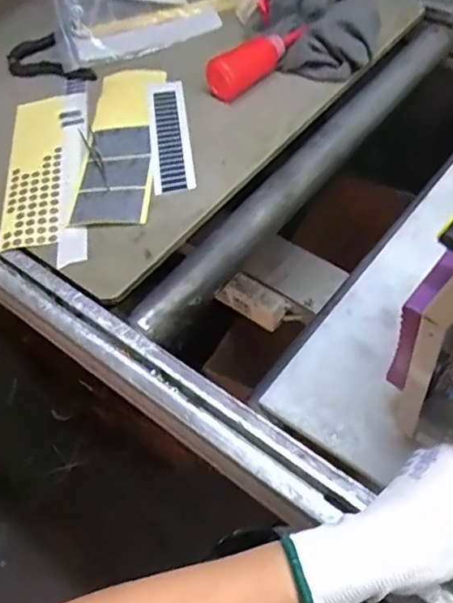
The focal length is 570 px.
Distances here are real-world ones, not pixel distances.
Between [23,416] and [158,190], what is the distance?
0.819 meters

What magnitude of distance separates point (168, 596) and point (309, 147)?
0.515 m

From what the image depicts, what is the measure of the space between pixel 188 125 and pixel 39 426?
2.682 ft

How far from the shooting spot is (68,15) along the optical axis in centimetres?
78.4

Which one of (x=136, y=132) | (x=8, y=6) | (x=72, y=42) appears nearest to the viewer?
(x=136, y=132)

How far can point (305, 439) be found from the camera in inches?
17.19

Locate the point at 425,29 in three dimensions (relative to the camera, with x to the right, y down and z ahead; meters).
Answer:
(0.272, -0.371, 0.780)

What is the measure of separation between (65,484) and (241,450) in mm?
890

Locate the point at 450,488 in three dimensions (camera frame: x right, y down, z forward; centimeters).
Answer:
(12.3, 10.3, 30.5)

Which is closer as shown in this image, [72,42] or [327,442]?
[327,442]

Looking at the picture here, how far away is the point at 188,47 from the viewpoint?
0.802 meters

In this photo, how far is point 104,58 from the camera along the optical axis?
0.782 metres

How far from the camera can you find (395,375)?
37.1 cm

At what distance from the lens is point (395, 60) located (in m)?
0.744

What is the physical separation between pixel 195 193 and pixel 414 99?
531 millimetres

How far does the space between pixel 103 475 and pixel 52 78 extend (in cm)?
80.1

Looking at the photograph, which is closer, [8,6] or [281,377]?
[281,377]

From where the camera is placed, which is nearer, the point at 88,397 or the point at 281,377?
the point at 281,377

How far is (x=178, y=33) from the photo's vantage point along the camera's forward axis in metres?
0.818

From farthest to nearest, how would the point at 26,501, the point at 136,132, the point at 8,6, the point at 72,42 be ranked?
the point at 26,501
the point at 8,6
the point at 72,42
the point at 136,132

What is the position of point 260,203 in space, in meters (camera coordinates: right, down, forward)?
(0.037, -0.106, 0.619)

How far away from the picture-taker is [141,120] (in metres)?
0.690

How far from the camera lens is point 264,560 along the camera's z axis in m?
0.304
